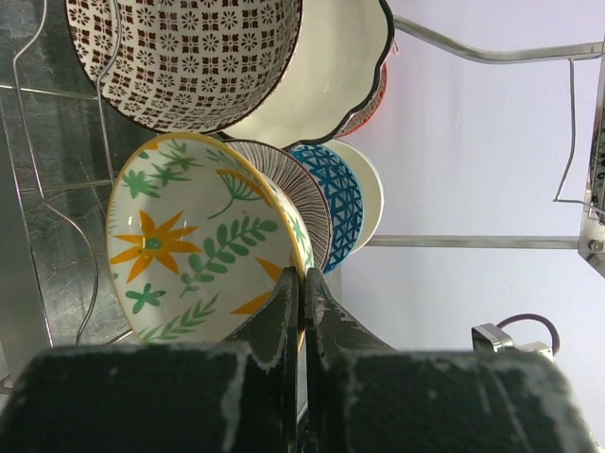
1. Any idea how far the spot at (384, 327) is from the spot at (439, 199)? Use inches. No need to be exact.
My estimate is 12 inches.
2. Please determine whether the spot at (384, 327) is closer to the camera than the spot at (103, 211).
no
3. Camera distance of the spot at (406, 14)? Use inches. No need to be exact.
About 28 inches from the camera.
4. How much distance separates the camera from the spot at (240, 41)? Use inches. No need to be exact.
Somewhere near 8 inches.
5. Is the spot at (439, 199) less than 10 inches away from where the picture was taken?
no
